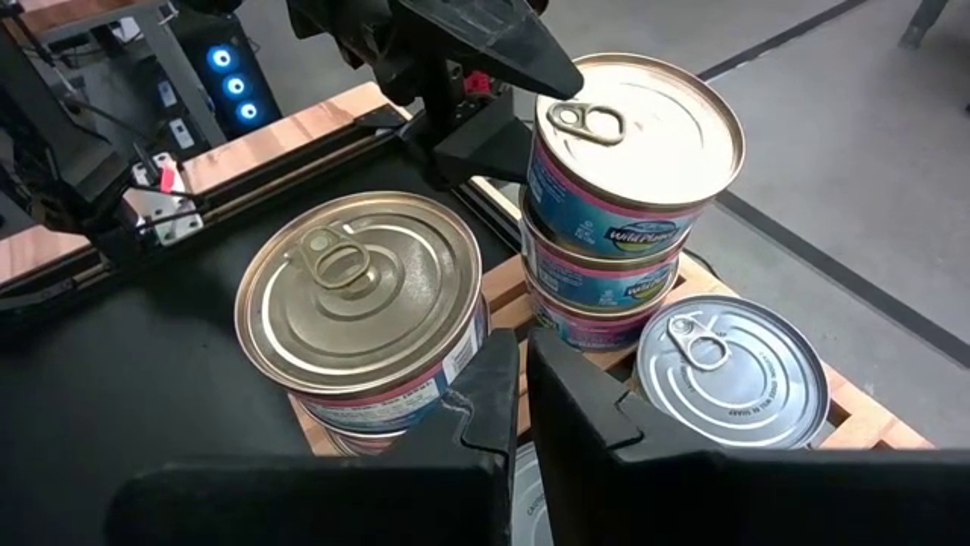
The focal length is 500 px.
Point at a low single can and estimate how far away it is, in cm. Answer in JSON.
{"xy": [731, 372], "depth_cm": 23.4}
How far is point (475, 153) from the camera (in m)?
0.261
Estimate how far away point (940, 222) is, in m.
1.703
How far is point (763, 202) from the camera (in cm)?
183.1
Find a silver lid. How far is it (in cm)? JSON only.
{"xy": [361, 288], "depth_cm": 17.0}
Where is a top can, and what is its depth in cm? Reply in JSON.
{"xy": [635, 144], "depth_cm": 19.2}
